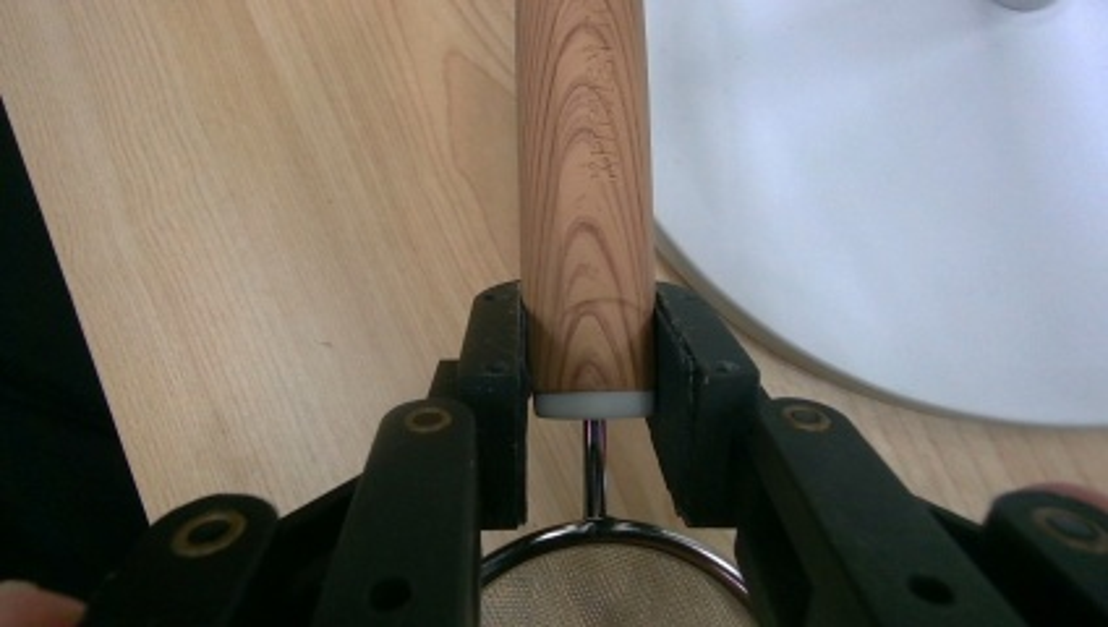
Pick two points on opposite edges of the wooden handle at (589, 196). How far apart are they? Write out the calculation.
True size ≈ 2.2 cm
Edges: (521, 198), (649, 195)
Apparent size = √((649 - 521)² + (198 - 195)²) = 128 px
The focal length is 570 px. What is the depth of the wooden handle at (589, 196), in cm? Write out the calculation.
Distance from the camera = focal length · true size / apparent size = 570 · 2.2 / 128 = 9.8 cm
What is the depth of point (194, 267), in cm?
15.7
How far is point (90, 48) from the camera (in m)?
0.17
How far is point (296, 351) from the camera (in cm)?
15.1
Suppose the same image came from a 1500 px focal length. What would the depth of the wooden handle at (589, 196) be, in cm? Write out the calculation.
Distance from the camera = focal length · true size / apparent size = 1500 · 2.2 / 128 = 25.8 cm
